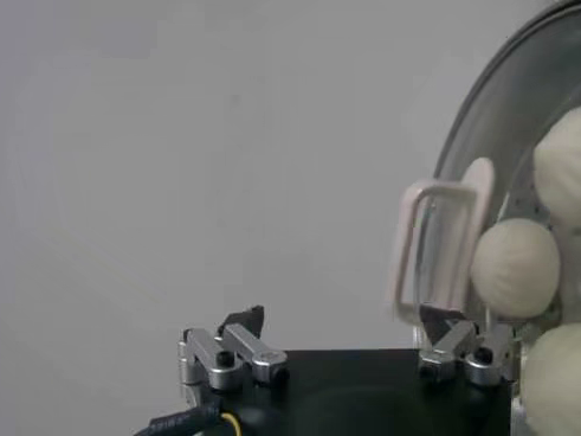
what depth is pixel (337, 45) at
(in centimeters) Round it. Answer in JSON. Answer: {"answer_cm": 57}
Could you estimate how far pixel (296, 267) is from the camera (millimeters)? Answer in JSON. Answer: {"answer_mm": 602}
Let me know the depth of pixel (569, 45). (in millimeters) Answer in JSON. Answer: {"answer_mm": 244}
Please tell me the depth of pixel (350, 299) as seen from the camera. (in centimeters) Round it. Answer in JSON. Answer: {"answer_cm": 61}
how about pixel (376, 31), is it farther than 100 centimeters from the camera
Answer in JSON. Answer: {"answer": false}
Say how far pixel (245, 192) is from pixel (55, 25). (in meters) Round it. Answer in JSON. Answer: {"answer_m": 0.35}
